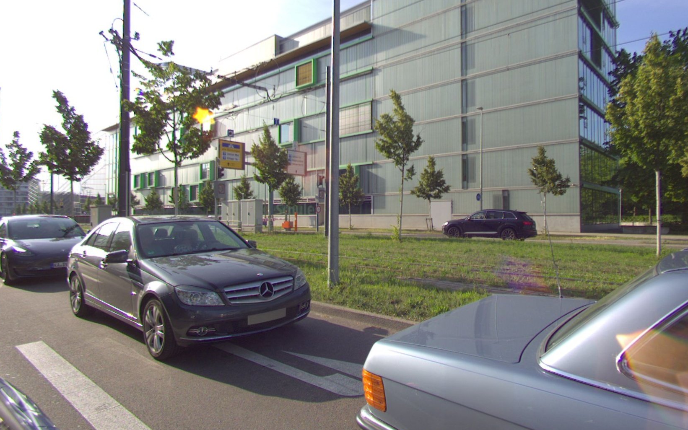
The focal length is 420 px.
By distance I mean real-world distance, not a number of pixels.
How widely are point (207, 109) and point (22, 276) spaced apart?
5921mm

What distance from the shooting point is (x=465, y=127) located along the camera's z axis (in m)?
40.1

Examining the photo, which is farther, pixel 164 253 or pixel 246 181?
pixel 246 181

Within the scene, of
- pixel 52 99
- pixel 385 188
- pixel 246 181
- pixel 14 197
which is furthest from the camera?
pixel 246 181

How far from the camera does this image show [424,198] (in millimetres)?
37052

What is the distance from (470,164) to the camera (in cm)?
3973

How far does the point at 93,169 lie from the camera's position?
19036 mm

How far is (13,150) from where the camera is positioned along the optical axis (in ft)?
88.8

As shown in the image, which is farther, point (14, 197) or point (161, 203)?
point (161, 203)

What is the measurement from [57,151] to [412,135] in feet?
51.4

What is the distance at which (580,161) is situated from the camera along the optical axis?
33.4 metres

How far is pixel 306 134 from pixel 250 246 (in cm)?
5170

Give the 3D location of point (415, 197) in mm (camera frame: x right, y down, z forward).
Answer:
(7680, -1798, 44177)

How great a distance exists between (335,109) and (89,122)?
16.5 metres

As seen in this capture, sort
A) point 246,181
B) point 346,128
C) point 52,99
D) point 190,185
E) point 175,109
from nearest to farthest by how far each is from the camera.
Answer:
point 175,109
point 52,99
point 346,128
point 246,181
point 190,185

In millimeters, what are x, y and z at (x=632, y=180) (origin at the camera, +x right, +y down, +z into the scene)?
(24471, -2838, 34437)

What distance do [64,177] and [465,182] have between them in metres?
32.3

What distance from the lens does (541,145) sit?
35.1 m

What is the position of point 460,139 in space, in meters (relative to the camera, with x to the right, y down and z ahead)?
(11.49, -7.22, 40.65)

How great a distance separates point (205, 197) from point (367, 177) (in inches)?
1109

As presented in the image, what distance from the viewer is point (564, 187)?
95.9 feet

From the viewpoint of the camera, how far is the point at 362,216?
4927 centimetres

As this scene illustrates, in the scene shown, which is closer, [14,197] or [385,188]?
[14,197]
